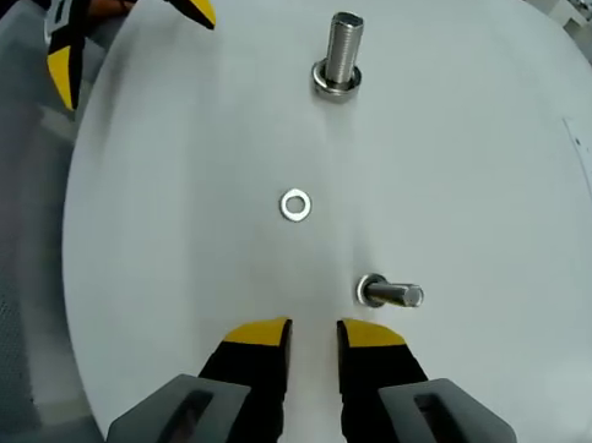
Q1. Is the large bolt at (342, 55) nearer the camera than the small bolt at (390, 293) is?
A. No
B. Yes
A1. A

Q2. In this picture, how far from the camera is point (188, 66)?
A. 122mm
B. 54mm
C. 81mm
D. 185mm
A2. D

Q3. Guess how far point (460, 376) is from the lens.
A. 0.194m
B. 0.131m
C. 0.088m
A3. B

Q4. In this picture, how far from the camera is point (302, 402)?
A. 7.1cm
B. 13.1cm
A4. B

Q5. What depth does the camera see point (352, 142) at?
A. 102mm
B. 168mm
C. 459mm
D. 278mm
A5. B

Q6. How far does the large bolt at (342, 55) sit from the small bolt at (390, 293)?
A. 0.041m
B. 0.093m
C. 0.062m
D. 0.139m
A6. D

